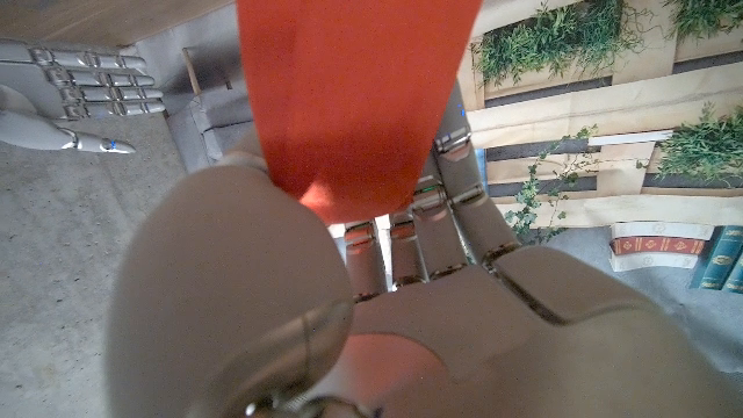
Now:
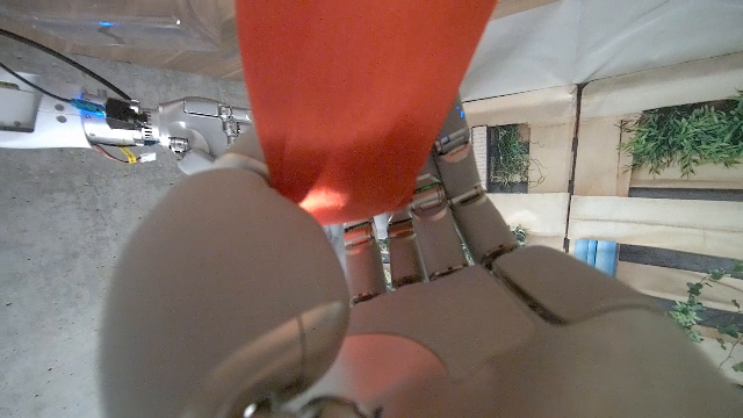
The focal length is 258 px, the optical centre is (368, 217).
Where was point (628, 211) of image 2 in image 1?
[487, 120]
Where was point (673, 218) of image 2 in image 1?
[514, 119]
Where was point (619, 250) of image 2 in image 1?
[486, 153]
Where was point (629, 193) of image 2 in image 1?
[485, 105]
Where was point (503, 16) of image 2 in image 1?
out of view
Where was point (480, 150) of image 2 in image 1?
hidden
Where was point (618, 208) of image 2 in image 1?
[480, 119]
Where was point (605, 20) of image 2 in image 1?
out of view
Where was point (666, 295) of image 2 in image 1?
[518, 179]
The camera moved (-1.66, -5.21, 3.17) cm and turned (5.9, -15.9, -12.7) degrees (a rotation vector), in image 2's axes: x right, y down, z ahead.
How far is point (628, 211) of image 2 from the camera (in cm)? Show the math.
Same point in image 1: (487, 120)
Lens distortion: small, but non-square pixels can throw off triangulation
Depth ~ 44.7 cm
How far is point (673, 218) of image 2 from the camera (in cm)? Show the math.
Same point in image 1: (514, 119)
Lens distortion: small, but non-square pixels can throw off triangulation
Depth ~ 41.4 cm
